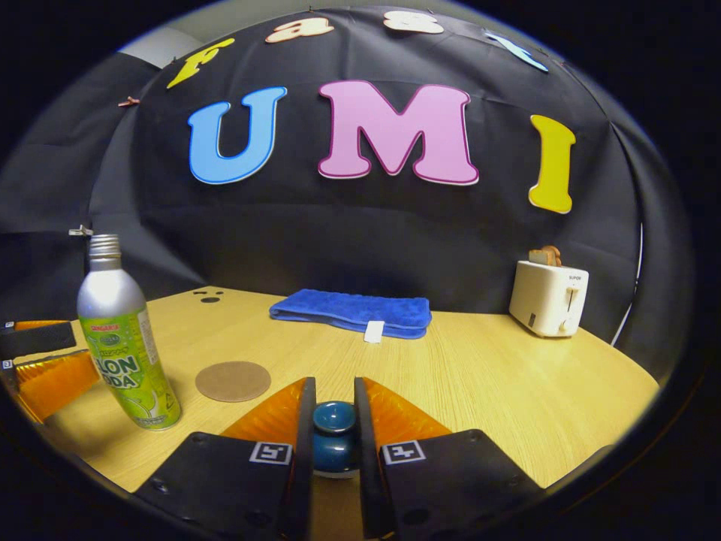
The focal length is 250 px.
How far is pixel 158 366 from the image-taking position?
0.132 m

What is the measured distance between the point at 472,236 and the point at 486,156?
23.1cm

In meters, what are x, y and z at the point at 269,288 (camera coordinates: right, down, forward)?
(-0.269, 0.059, 0.679)

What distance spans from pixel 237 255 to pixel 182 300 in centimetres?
23.5

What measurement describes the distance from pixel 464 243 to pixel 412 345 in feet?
1.028

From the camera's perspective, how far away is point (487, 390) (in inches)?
9.76

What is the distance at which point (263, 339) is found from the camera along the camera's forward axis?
386mm

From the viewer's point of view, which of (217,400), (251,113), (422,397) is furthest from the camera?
(251,113)

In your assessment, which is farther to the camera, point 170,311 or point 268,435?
point 170,311

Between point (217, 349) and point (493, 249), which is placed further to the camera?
point (493, 249)

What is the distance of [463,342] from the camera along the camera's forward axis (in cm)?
41.8

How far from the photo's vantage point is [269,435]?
70 millimetres

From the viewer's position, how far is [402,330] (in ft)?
1.480

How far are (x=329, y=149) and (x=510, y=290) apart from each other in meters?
0.629

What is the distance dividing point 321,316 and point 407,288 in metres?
0.243

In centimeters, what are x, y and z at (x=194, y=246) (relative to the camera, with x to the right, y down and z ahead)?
(-55.4, -9.6, 67.0)

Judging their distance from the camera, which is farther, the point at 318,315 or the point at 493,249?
the point at 493,249

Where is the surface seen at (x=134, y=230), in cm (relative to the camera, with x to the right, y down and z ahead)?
(-84.8, -18.7, 59.6)

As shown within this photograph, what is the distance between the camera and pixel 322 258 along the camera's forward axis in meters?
0.623

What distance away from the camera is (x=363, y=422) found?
8.7 cm

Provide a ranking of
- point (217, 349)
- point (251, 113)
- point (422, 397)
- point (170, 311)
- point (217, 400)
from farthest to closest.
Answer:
point (251, 113) → point (170, 311) → point (217, 349) → point (422, 397) → point (217, 400)

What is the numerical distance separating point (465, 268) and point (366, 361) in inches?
15.10

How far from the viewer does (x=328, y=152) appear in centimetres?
52.7
